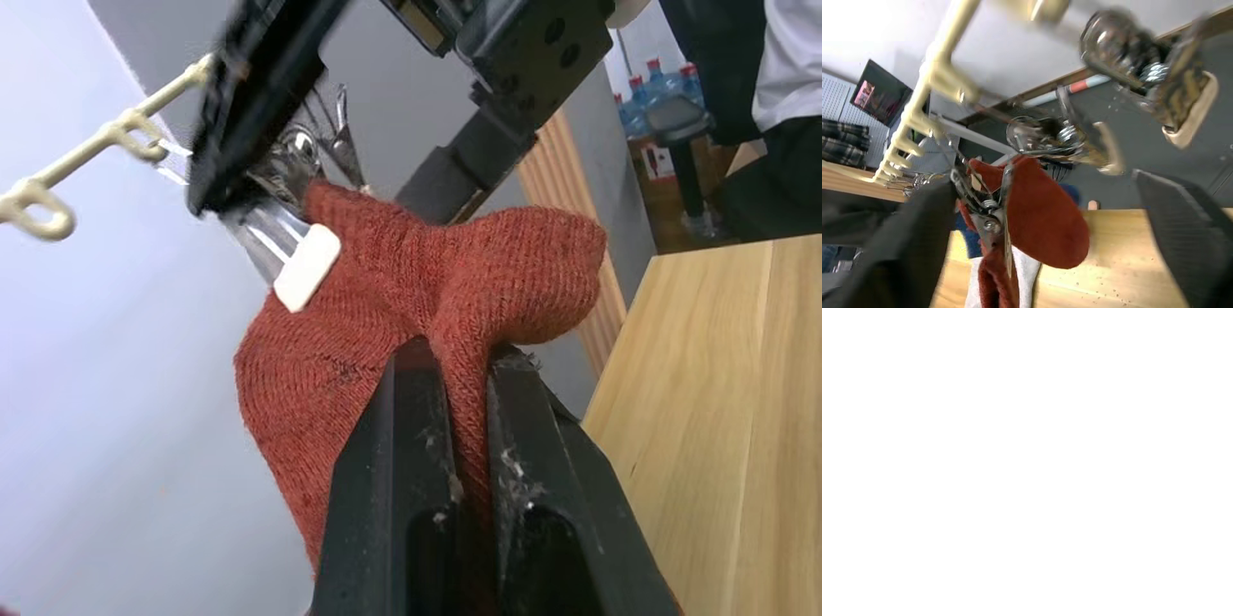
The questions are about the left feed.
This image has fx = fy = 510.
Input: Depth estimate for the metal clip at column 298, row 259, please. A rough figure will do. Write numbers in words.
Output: One hundred thirty-one millimetres.
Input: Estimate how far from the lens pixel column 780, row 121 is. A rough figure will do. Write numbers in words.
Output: Eight hundred fifty-four millimetres.
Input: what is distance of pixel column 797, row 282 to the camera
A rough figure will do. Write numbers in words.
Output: Three hundred fifty-seven millimetres.
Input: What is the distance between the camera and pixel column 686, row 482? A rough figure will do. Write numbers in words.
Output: Two hundred seventy-two millimetres.
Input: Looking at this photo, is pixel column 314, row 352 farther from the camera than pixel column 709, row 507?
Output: No.
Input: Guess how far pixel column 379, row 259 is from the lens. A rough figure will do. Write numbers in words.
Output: One hundred eight millimetres.
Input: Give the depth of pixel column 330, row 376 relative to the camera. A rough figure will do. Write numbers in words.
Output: One hundred sixteen millimetres.
